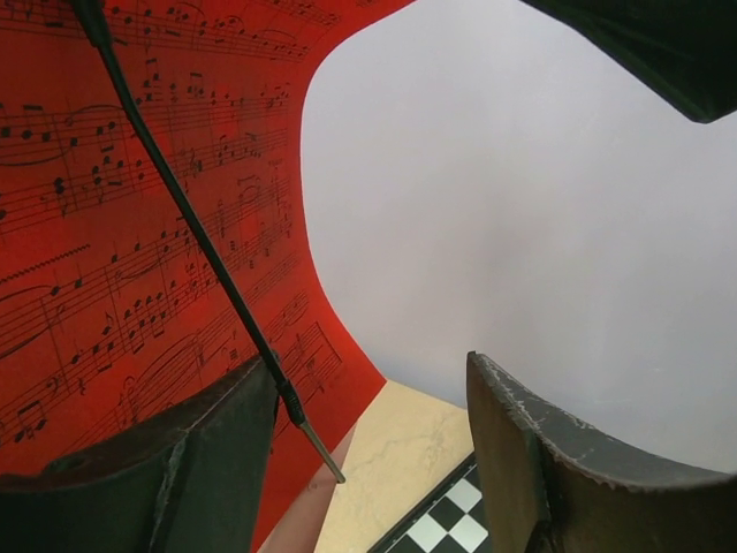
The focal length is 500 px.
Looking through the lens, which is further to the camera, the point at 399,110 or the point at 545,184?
the point at 399,110

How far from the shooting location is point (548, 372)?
0.684 m

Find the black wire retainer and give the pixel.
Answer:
(196, 236)

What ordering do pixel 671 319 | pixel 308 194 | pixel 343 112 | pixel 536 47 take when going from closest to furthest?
pixel 536 47, pixel 671 319, pixel 343 112, pixel 308 194

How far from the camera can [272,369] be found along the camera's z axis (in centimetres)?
13.8

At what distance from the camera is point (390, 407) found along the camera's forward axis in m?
0.777

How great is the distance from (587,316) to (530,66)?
30.8cm

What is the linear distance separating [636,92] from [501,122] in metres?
0.139

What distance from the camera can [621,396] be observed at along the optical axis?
64.2 cm

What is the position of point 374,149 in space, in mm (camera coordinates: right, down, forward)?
(9, -167, 653)

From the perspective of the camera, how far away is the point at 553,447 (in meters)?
0.076

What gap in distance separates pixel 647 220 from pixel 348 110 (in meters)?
0.384

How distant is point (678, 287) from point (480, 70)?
327 millimetres

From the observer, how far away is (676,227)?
504 millimetres

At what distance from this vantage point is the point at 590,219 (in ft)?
1.800

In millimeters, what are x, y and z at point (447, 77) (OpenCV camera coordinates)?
(90, -224, 556)

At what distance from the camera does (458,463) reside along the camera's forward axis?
666 mm

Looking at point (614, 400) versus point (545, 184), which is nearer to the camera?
point (545, 184)
